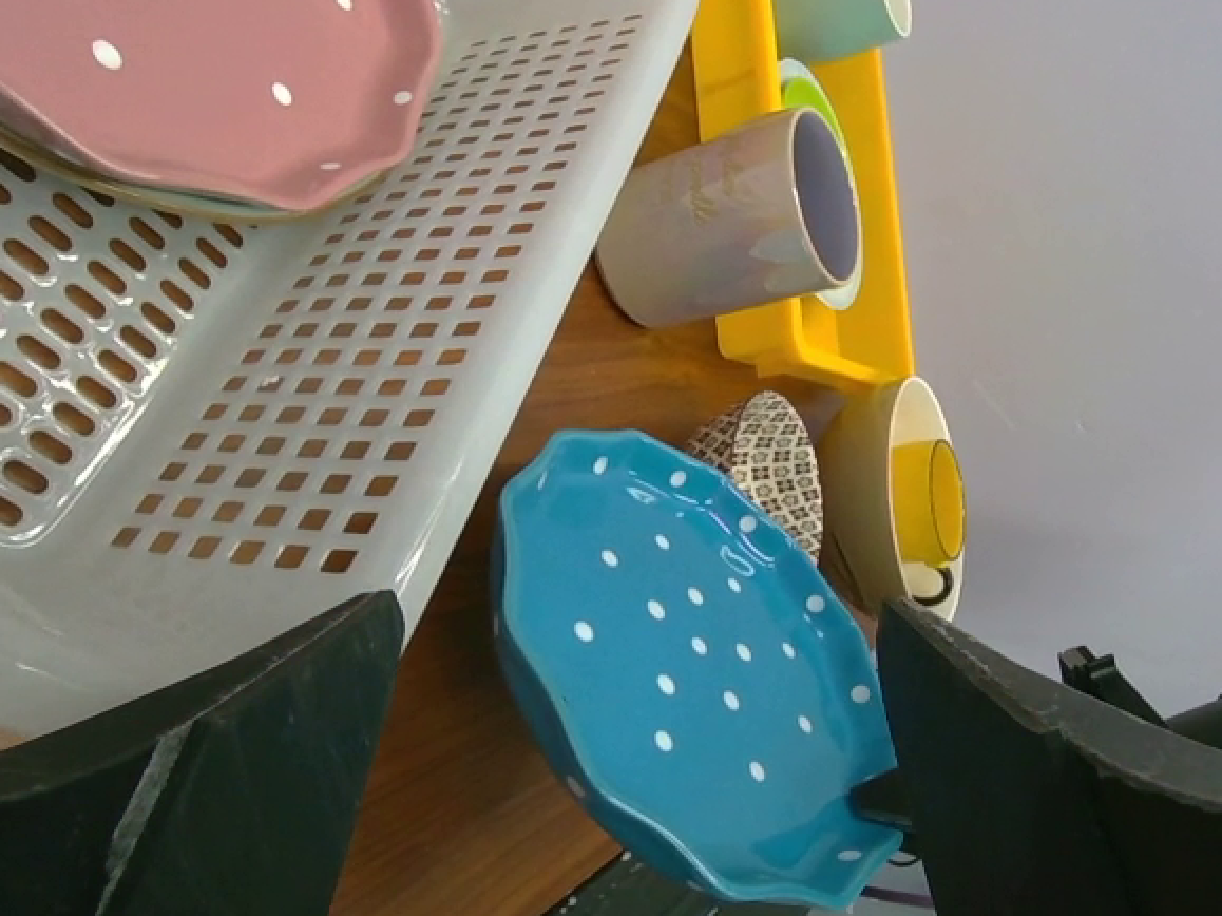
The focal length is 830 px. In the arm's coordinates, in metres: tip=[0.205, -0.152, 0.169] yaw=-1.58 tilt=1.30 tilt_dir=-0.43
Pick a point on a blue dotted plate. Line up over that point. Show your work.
Blue dotted plate: at (693, 678)
Where the gripper would land: (186, 628)
Gap right in the picture ≈ 0.144 m
Gap up in the picture ≈ -0.015 m
Picture right, in the arm's axes = (cos(yaw), sin(yaw)) = (cos(-1.58), sin(-1.58)) = (-0.009, -1.000)
Picture up, in the arm's axes = (-sin(yaw), cos(yaw)) = (1.000, -0.009)
Move = gap right × picture right + gap up × picture up = 0.144 × (-0.009, -1.000) + (-0.015) × (1.000, -0.009) = (-0.016, -0.144) m
New position = tip + move = (0.205, -0.152) + (-0.016, -0.144) = (0.189, -0.296) m
Length of the move = √((-0.016)² + (-0.144)²) = 0.145 m
Lined up already (within 0.02 m)? 0.145 ≥ 0.02, so no
